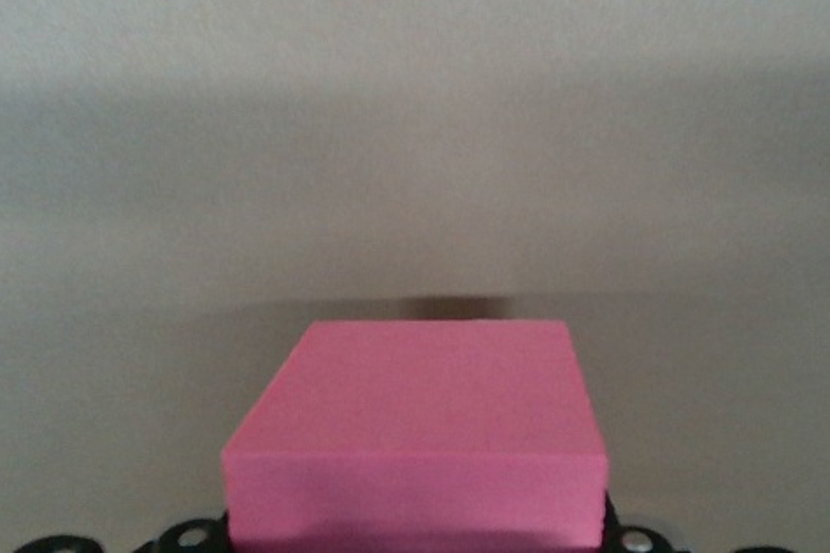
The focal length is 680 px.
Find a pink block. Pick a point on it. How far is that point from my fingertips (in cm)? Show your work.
Where the fingertips would meet: at (433, 494), depth ≈ 16.4 cm
Pink block: at (418, 466), depth ≈ 10.3 cm
Forward = object depth − fingertip depth = 10.3 − 16.4 = -6.1 cm
Right of the fingertips ≈ 0.2 cm
Down from the fingertips ≈ -2.8 cm
Total distance = √(forward² + right² + down²) = √((-6.1)² + 0.2² + (-2.8)²) = 6.7 cm
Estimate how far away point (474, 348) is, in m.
0.143
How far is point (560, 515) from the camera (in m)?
0.105
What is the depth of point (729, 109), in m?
0.172
